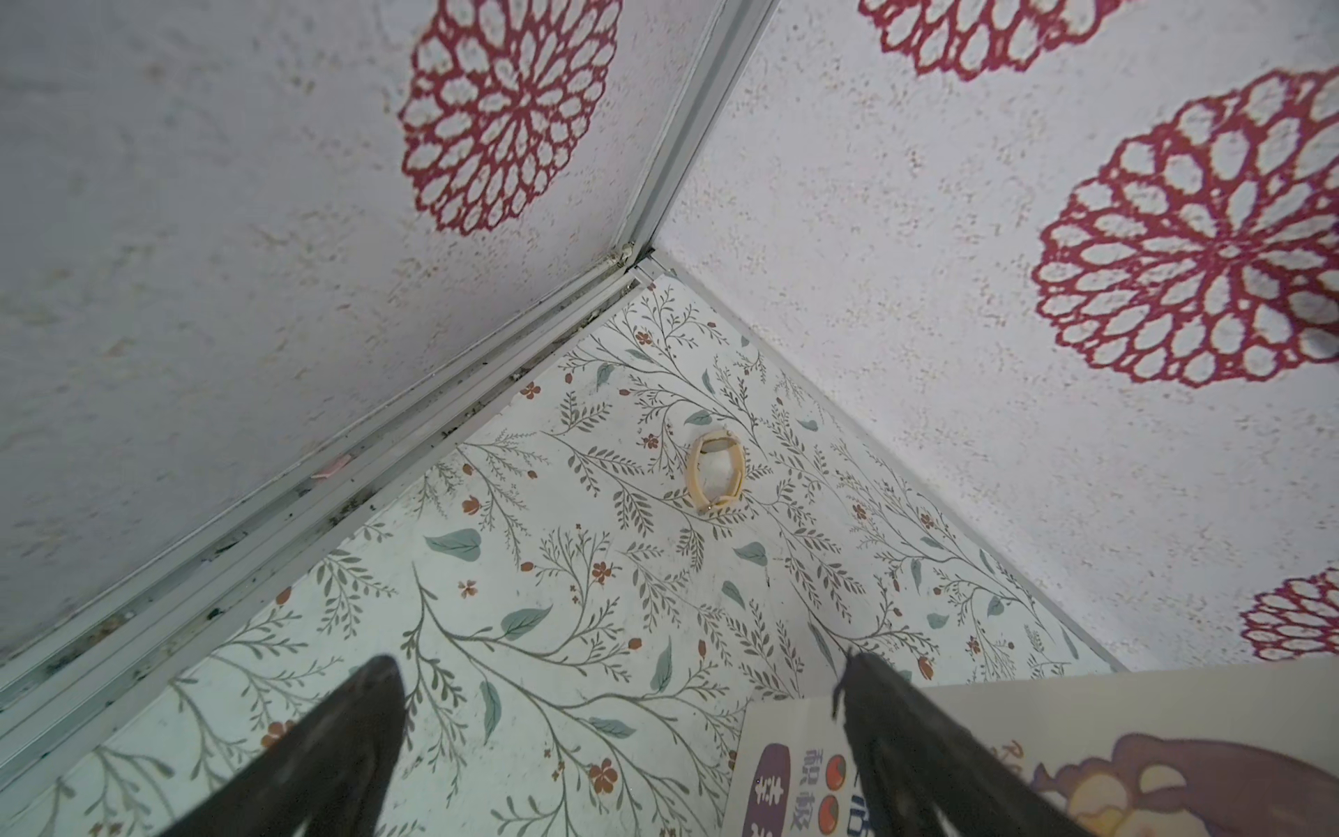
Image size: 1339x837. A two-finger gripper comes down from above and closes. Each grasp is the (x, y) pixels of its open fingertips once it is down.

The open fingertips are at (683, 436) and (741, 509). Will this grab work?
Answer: Yes

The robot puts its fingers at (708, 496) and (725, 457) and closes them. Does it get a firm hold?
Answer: No

